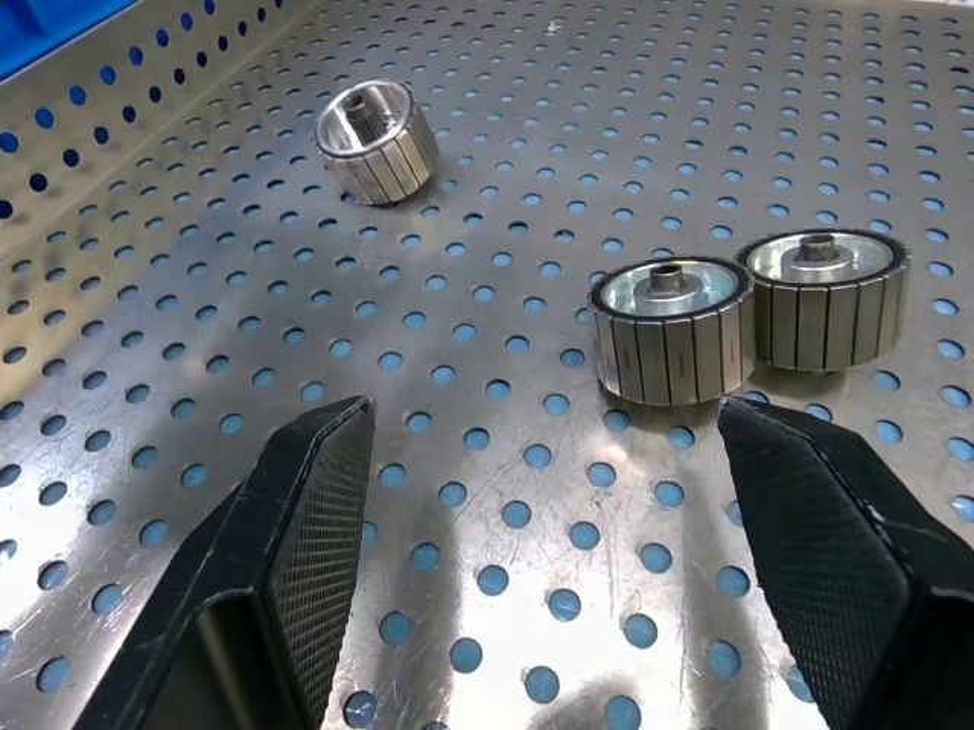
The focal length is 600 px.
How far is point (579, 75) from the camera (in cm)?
24.6
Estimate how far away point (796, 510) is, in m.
0.077
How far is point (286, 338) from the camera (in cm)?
17.2
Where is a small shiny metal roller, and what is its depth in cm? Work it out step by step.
Position in the image: (373, 136)
Edge pixels: (327, 168), (425, 119)
Apparent span = √((425 - 327)² + (168 - 119)²) = 110 px
Physical span ≈ 3.7 cm
Depth = focal length × physical span / apparent span = 600 × 3.7 / 110 = 20.2 cm
